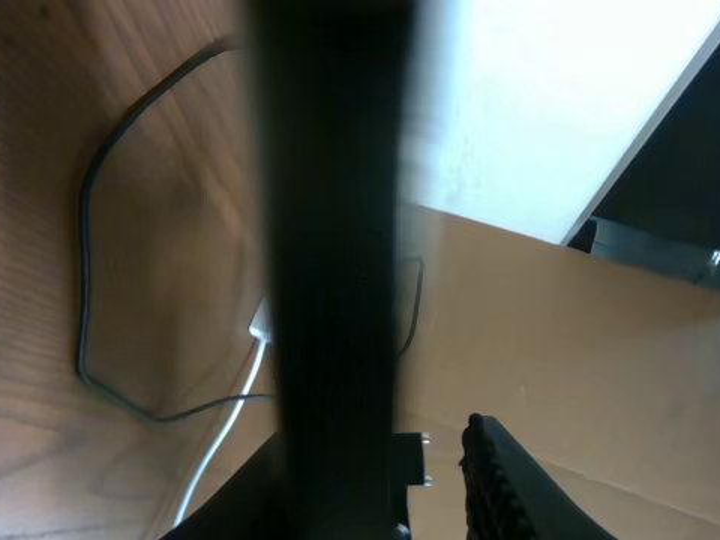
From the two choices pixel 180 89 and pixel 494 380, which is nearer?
pixel 180 89

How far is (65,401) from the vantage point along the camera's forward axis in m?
0.310

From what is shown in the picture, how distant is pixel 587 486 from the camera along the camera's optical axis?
81.8 centimetres

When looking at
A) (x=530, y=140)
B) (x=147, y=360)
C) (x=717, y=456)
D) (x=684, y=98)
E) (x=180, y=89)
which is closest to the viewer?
(x=180, y=89)

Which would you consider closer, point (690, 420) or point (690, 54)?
point (690, 54)

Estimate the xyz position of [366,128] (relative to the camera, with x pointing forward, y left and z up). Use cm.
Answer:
(4.5, -0.1, 1.3)

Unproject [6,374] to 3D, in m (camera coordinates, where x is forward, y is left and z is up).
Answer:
(0.263, 0.182, -0.054)

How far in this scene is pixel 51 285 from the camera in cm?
27.1

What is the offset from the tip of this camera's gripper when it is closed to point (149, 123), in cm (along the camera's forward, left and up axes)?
(20.3, 13.1, 12.1)

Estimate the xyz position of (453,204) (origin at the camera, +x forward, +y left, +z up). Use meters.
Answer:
(0.981, -0.192, 0.133)

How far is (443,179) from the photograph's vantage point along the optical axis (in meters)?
0.902

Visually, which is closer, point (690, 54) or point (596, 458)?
point (690, 54)

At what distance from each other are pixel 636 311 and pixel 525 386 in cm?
26.4

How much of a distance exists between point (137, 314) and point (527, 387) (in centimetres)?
73.6

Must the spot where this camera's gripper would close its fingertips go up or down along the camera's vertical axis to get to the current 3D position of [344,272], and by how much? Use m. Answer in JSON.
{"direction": "up", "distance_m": 0.034}

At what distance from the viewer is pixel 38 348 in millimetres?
277

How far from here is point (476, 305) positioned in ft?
3.115

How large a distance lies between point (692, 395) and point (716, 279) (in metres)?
0.247

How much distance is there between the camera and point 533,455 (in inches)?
33.41

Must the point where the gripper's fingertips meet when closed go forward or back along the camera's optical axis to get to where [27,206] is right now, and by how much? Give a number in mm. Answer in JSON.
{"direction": "forward", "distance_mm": 146}

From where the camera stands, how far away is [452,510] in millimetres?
839

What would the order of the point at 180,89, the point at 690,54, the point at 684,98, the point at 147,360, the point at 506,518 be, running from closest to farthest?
the point at 506,518
the point at 180,89
the point at 147,360
the point at 690,54
the point at 684,98

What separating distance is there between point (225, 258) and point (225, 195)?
6.3 cm

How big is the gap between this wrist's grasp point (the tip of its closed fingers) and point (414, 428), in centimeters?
84.3

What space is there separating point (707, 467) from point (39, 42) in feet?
3.401

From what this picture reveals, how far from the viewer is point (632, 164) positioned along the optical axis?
0.670 meters

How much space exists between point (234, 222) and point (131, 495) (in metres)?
0.248
